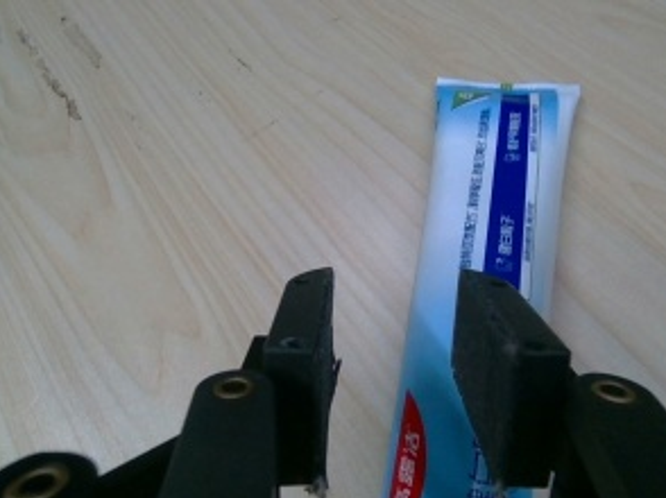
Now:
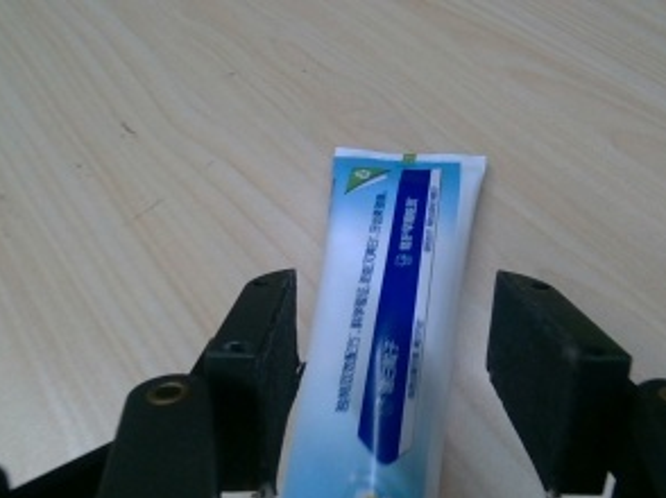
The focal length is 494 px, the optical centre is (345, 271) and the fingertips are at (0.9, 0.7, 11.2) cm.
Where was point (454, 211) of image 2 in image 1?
[554, 124]
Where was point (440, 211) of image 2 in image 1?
[542, 122]
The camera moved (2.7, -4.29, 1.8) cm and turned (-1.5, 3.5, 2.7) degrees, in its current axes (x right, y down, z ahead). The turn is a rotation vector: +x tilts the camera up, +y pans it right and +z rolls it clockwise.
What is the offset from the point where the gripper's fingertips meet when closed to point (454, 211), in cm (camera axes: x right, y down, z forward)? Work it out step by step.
Same point in image 1: (554, 124)
Lens distortion: small
Without the rotation = (554, 124) rotated by (1.5, -3.5, -2.7) degrees = (514, 105)
Disparity in y = 105 − 211 = -106 px
Pixels from centre = 105 − 271 = -166 px
Depth = (focal length × move down − pixels from centre × move ahead) / disparity = (494 × (-4.29) − (-166) × 1.8) / (-106) = (-2119.26 − (-298.8)) / (-106) = -1820.46 / (-106) = 17.2 cm
Right of the camera = (x − centre x) × depth / focal length = (454 − 345) × 17.2 / 494 = 3.8 cm
Down from the camera = (y − centre y) × depth / focal length = (211 − 271) × 17.2 / 494 = -2.1 cm
Offset = (right, down, depth) − fingertips = (3.8, -2.1, 17.2) − (0.9, 0.7, 11.2) = (2.9, -2.8, 6.0) cm
If I closed now, would that point be between the fingertips? no
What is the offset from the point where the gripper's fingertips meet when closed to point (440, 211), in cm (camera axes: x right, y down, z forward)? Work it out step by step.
Same point in image 1: (542, 122)
Lens distortion: small
Without the rotation = (542, 122) rotated by (1.5, -3.5, -2.7) degrees = (502, 103)
Disparity in y = 103 − 211 = -108 px
Pixels from centre = 103 − 271 = -168 px
Depth = (focal length × move down − pixels from centre × move ahead) / disparity = (494 × (-4.29) − (-168) × 1.8) / (-108) = (-2119.26 − (-302.4)) / (-108) = -1816.86 / (-108) = 16.8 cm
Right of the camera = (x − centre x) × depth / focal length = (440 − 345) × 16.8 / 494 = 3.2 cm
Down from the camera = (y − centre y) × depth / focal length = (211 − 271) × 16.8 / 494 = -2.0 cm
Offset = (right, down, depth) − fingertips = (3.2, -2.0, 16.8) − (0.9, 0.7, 11.2) = (2.3, -2.7, 5.6) cm
If I closed now, would that point be between the fingertips? no
